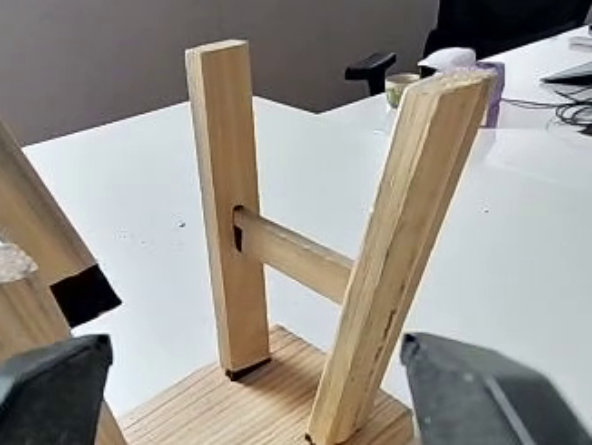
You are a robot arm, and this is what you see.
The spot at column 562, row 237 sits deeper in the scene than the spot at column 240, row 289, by 9 inches.
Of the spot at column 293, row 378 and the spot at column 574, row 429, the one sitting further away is the spot at column 293, row 378.
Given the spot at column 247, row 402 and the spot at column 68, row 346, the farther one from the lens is the spot at column 247, row 402.
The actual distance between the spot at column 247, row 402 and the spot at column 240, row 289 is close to 3 inches.
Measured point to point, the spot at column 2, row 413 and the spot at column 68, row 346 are 1 inch apart.
